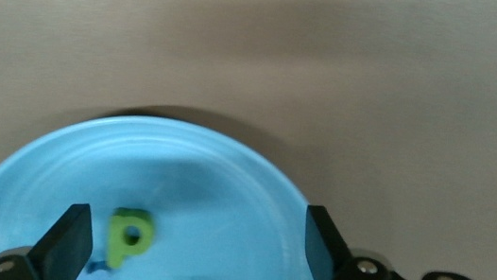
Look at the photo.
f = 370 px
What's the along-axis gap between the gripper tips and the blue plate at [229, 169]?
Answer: 34 mm
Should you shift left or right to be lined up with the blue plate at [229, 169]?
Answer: right
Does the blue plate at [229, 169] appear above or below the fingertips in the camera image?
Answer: above
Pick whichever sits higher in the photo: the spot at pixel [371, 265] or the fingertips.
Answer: the fingertips
